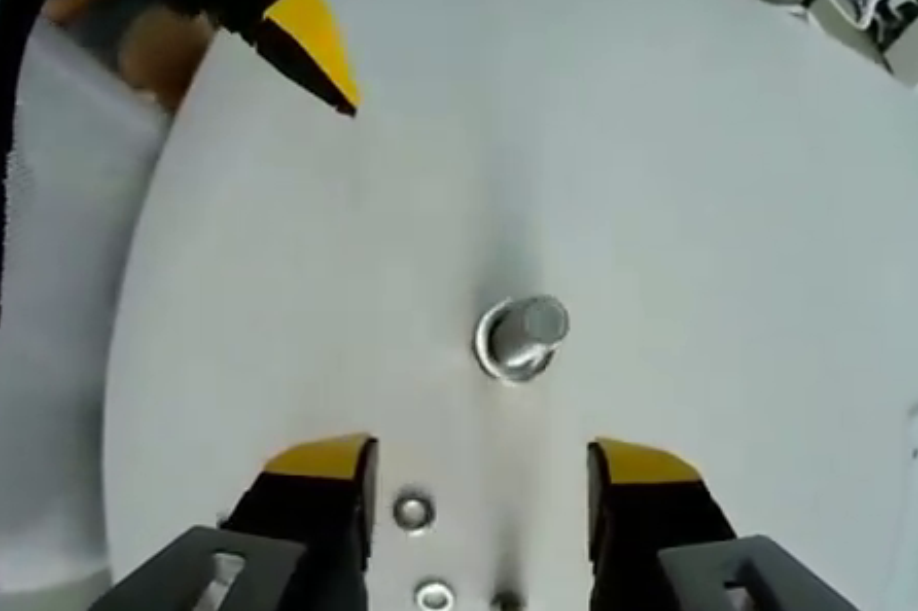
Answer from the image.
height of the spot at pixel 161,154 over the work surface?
About 0.0 cm

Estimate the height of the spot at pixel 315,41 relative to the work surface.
About 10.5 cm

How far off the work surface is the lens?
About 20.0 cm

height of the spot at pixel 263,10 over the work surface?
About 11.5 cm

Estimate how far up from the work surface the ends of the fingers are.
About 6.2 cm

